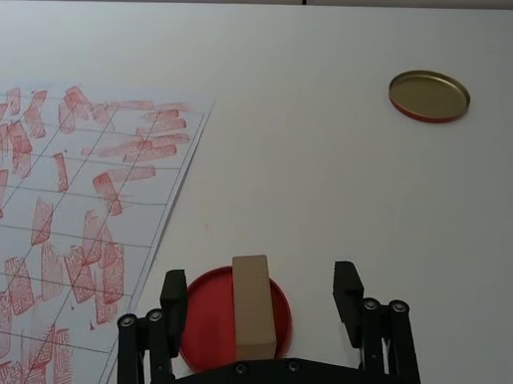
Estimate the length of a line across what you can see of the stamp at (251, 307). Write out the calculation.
Actual span ≈ 1.8 cm
Edges: (234, 308), (272, 307)
Span in pixels = √((272 − 234)² + (308 − 307)²) = 38 px
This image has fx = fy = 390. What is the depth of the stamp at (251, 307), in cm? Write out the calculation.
Distance = focal length × actual span / span in pixels = 390 × 1.8 / 38 = 18.5 cm
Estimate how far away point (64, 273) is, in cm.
24.3
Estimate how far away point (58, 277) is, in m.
0.242
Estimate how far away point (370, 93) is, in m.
0.342
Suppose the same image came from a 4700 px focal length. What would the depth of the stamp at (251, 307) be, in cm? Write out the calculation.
Distance = focal length × actual span / span in pixels = 4700 × 1.8 / 38 = 222.6 cm
